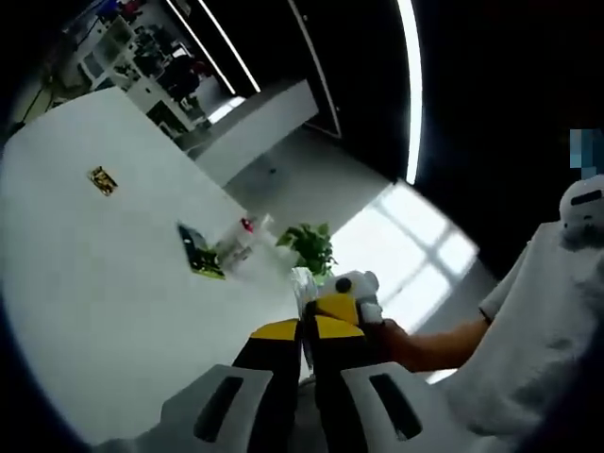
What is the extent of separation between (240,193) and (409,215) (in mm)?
2916

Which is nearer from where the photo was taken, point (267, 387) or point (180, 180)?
point (267, 387)

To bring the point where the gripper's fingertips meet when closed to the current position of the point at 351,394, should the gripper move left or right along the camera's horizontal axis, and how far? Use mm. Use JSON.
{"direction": "right", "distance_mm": 17}

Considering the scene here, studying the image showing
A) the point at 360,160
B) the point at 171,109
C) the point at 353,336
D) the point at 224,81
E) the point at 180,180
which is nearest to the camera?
the point at 353,336

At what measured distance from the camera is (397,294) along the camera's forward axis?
223.4cm

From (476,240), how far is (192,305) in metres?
3.28

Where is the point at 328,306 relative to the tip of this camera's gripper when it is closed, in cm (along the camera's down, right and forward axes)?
(0.7, 2.0, 1.2)

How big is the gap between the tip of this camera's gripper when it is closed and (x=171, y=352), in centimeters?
20.2

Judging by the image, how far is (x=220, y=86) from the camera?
4581 mm

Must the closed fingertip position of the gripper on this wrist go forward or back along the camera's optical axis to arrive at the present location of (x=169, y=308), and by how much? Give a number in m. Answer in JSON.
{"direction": "forward", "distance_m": 0.103}

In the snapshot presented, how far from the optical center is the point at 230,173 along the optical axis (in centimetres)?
297.9

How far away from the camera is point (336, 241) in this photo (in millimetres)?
2768

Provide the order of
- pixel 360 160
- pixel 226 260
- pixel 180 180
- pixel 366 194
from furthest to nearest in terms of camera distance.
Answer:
pixel 360 160
pixel 366 194
pixel 180 180
pixel 226 260

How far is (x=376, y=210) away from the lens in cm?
280.8

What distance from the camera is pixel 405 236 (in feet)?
8.29

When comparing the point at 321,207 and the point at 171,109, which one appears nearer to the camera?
the point at 171,109

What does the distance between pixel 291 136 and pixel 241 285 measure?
4054mm

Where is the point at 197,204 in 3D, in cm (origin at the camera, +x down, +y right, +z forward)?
(-8.1, -38.7, 64.3)

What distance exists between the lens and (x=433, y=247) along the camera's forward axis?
7.657ft

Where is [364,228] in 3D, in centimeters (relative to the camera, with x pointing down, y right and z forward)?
(2.9, 83.5, 273.8)

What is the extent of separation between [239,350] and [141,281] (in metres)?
0.20

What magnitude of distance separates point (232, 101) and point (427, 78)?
17.864ft

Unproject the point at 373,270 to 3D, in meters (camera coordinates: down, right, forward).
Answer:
(0.567, 0.882, 2.459)

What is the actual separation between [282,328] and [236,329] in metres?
0.32

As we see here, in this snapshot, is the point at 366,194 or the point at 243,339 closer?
the point at 243,339

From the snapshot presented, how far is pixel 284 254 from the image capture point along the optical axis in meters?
1.59

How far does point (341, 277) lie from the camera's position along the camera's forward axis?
0.27m
